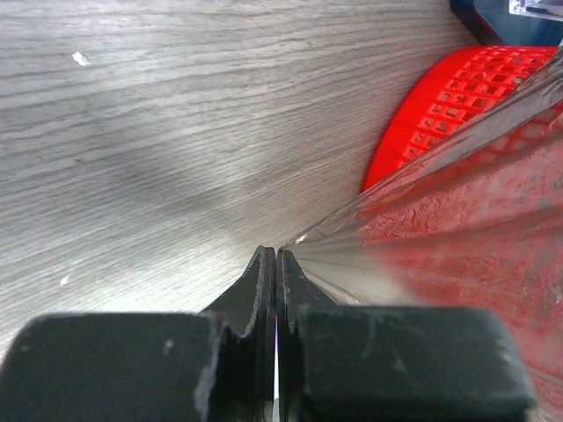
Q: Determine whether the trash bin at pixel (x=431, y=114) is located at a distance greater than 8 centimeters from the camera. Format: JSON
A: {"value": true}
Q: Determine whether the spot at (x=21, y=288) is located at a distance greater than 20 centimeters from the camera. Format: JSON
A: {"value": false}
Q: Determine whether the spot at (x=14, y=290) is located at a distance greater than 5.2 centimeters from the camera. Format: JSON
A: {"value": true}
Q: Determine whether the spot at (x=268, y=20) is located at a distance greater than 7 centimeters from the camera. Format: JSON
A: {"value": true}
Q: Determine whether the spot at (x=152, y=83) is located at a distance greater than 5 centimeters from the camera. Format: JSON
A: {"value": true}
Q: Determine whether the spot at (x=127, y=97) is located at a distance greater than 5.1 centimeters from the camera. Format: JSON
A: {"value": true}
